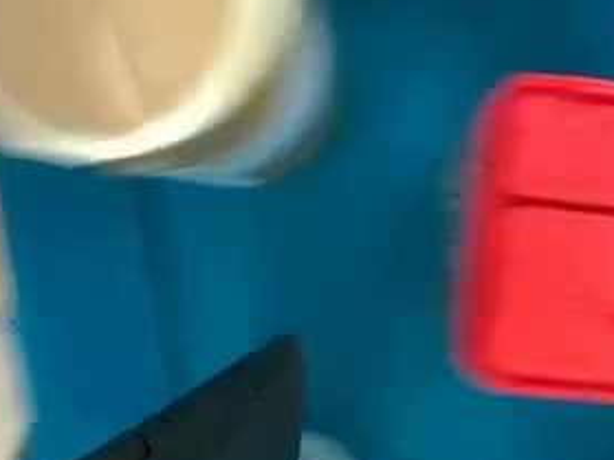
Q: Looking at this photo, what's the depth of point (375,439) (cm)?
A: 23.1 centimeters.
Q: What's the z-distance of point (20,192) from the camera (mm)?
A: 242 millimeters.
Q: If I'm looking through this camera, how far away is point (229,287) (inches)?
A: 9.3 inches.
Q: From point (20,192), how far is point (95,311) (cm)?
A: 4.4 centimeters.
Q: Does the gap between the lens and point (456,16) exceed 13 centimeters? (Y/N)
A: Y.
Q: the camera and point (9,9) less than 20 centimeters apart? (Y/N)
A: Y.
